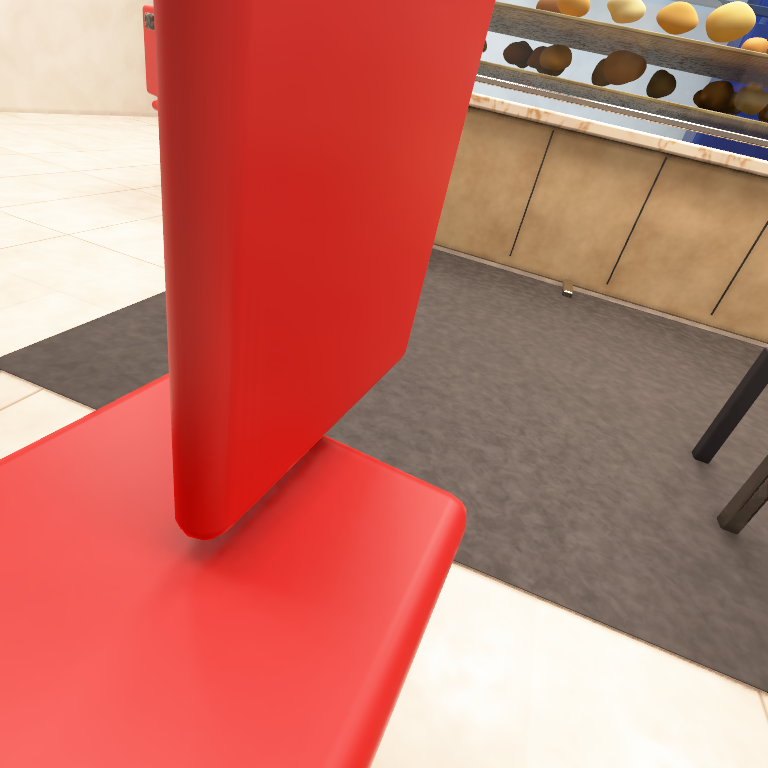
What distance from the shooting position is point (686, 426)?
1.822 meters

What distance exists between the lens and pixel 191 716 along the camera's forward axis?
1.023ft

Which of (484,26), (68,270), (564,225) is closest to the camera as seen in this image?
(484,26)

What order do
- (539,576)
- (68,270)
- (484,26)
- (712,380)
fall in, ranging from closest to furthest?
(484,26), (539,576), (68,270), (712,380)

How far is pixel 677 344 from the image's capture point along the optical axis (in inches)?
102.11

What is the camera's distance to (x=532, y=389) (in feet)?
5.983

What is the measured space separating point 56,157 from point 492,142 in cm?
294.7

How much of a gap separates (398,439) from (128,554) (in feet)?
3.382

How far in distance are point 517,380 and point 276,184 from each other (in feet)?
5.547

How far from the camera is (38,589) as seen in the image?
1.181ft

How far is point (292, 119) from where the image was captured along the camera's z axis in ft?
0.881

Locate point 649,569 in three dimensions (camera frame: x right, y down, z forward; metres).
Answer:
(0.647, 0.452, 1.163)

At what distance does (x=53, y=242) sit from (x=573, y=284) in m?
2.892

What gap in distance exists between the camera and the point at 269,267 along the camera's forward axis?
30.3 centimetres

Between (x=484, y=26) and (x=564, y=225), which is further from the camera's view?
(x=564, y=225)

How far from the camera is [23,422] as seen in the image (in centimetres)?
116.6

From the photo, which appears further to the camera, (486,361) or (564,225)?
(564,225)

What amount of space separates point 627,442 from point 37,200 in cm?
301.6

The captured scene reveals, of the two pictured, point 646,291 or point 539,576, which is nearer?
point 539,576

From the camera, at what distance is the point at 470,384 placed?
176.0cm

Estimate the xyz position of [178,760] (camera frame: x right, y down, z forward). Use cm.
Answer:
(-12.5, 23.0, 29.2)

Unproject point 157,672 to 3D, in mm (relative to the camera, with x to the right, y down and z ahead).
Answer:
(-156, 199, 329)

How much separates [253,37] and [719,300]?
3.427m
